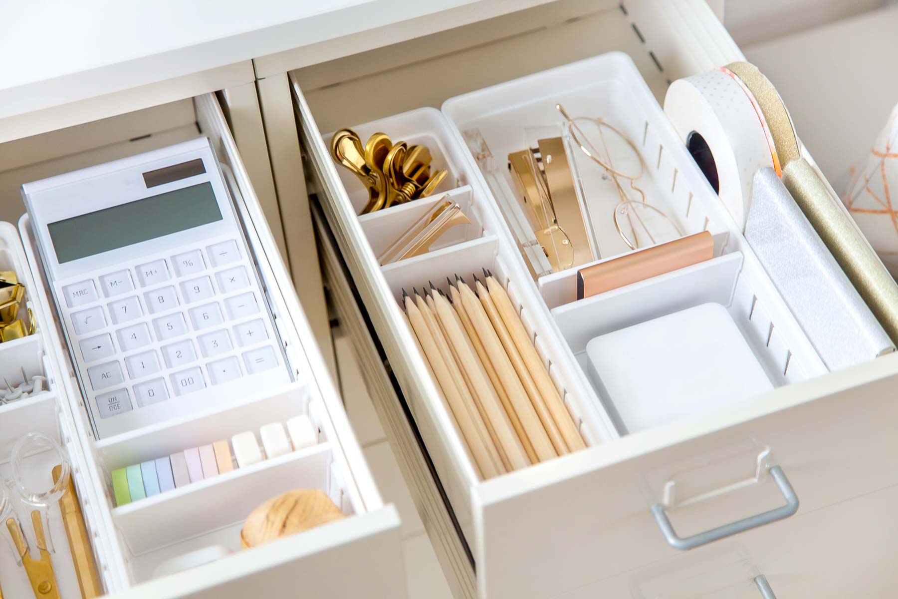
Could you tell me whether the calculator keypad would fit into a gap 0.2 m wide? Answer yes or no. Yes.
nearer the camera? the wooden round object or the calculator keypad The wooden round object.
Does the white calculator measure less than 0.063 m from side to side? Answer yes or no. No.
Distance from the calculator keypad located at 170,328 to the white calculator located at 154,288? 0.028 m.
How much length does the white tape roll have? 0.103 m.
